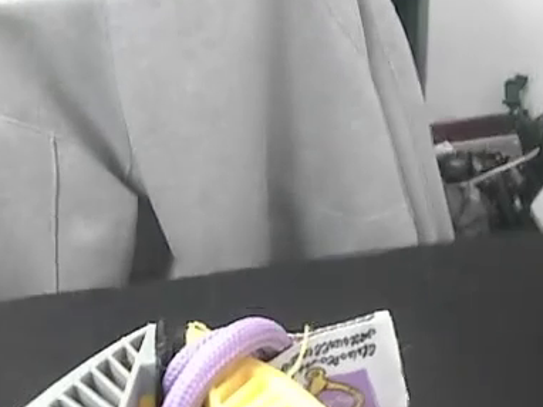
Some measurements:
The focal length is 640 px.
[request] Of the two, point (511, 117) and point (412, 157), which is closest to the camera?
A: point (412, 157)
B: point (511, 117)
[reply] A: point (412, 157)
[request] Of the two, point (128, 372) and point (493, 367), which is closest to the camera?
A: point (493, 367)
B: point (128, 372)
[reply] B: point (128, 372)
[request] Of the two, point (414, 299) and point (464, 44), which is closest to the camera?
A: point (464, 44)
B: point (414, 299)
[reply] B: point (414, 299)
[request] Does point (523, 46) fall at a range of less than 300 cm from the camera?
A: Yes
B: No
[reply] A: Yes
[request] What is the true 3D distance from point (493, 367) to point (464, 44)?
A: 161.9 cm
B: 96.1 cm
[reply] A: 161.9 cm
